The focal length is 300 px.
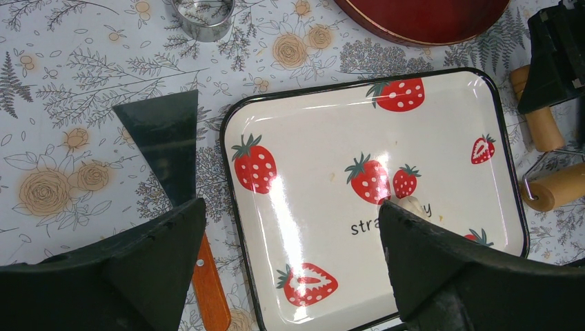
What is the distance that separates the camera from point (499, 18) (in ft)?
1.34

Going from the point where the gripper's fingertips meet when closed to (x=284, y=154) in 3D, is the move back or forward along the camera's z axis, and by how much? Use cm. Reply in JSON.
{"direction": "forward", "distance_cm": 17.2}

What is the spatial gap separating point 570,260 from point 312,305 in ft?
1.25

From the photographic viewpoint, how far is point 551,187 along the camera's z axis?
1.204 ft

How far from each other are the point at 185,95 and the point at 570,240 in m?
0.54

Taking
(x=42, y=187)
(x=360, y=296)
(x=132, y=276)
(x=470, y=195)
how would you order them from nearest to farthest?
(x=132, y=276) < (x=42, y=187) < (x=360, y=296) < (x=470, y=195)

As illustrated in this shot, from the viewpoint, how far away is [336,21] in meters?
0.35

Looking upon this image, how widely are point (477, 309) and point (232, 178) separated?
253 millimetres

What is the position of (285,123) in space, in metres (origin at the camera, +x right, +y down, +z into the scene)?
(-0.009, -0.050, 0.324)

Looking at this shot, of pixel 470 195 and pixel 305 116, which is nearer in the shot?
pixel 305 116

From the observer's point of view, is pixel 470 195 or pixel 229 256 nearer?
pixel 229 256

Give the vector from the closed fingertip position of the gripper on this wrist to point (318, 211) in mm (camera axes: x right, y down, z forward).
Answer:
(29, 28, 177)

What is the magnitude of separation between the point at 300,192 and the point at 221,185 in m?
0.08

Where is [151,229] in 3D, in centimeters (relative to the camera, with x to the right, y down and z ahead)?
(-4.8, 2.1, 9.9)

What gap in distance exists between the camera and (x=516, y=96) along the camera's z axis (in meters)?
0.40

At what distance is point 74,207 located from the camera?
27.4 centimetres

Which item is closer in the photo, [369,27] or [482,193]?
[369,27]

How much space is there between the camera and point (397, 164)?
352 millimetres

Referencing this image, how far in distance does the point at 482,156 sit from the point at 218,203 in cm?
33.6

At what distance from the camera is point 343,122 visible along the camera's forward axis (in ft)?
1.11

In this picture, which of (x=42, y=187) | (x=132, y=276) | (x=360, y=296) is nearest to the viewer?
(x=132, y=276)

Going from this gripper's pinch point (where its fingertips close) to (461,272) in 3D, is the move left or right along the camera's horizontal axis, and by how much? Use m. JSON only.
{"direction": "right", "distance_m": 0.044}

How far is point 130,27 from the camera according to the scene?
11.63 inches

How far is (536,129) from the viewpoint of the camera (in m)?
0.38

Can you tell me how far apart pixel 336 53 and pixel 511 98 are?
0.26 m

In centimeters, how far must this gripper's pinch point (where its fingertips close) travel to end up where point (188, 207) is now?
4.8

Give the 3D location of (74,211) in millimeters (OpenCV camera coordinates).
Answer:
(-205, 40, 274)
